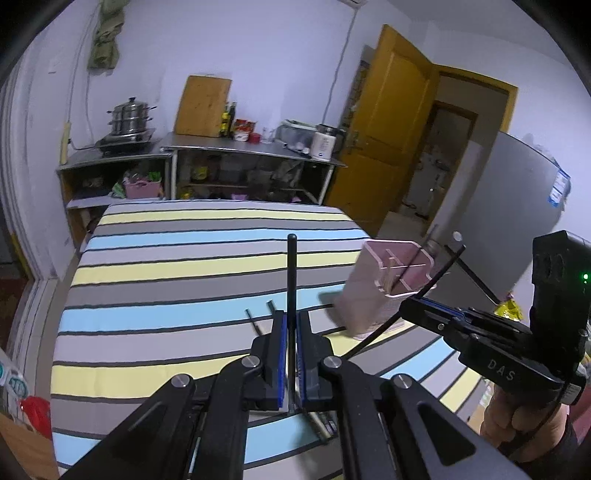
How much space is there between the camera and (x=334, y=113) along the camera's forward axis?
1.620 metres

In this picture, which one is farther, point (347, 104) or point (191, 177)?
point (347, 104)

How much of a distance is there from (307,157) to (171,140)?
33.39 inches

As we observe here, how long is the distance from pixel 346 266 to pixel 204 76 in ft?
4.980

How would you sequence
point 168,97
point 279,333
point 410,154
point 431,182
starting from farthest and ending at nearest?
point 431,182 → point 410,154 → point 168,97 → point 279,333

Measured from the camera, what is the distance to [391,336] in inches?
15.06

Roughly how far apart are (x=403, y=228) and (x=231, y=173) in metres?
2.430

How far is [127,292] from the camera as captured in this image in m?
0.304

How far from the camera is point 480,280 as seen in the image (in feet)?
2.940

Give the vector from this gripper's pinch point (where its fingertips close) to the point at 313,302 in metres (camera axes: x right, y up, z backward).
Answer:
(0.039, -0.047, -0.278)

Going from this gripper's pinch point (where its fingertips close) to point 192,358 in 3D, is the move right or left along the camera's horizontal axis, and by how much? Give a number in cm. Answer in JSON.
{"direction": "left", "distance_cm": 13.5}

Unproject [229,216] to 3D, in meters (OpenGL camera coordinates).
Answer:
(-0.165, 0.106, -0.570)

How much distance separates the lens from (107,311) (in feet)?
0.859

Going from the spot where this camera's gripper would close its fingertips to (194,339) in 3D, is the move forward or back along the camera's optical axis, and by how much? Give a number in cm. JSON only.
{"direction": "forward", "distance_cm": 15.7}

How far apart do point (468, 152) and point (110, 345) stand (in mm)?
3458

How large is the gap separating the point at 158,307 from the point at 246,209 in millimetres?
395

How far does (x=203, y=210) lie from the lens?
0.568 metres

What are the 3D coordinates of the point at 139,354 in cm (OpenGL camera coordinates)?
(-20.8, -13.2, -23.7)

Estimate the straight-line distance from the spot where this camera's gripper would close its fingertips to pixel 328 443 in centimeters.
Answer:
22.2

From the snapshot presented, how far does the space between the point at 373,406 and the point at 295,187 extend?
1.812 metres

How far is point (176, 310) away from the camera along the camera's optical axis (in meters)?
0.314

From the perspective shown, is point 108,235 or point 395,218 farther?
point 395,218

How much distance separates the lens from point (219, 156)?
1420mm

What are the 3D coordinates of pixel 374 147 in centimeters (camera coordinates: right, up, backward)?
(64.8, 87.3, -156.6)

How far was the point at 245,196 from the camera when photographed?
156.5cm

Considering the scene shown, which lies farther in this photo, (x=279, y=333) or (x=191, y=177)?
(x=191, y=177)

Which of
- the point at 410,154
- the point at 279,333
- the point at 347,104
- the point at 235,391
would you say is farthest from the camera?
the point at 410,154
